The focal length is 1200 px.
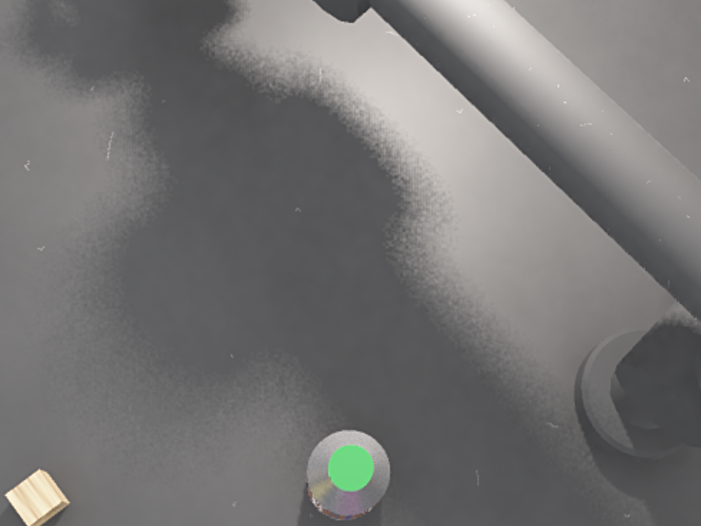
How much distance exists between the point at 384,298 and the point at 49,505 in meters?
0.292

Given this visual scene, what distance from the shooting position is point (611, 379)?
0.914m

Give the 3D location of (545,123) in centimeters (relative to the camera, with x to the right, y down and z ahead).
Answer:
(11.3, -8.1, 69.4)

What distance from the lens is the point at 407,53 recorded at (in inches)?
39.95

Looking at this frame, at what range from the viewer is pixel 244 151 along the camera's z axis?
987mm

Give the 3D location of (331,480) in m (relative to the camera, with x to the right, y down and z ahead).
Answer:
(-0.012, 0.145, 0.810)

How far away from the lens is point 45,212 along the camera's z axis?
0.967 metres

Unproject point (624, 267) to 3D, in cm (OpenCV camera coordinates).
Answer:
(22.4, 0.4, 97.5)

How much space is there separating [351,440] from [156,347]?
0.193m

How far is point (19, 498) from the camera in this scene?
0.884 m

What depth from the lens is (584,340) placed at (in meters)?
0.958

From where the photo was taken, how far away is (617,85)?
1016 mm

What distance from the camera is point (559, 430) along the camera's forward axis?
93.9 cm

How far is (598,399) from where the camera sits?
91.1cm
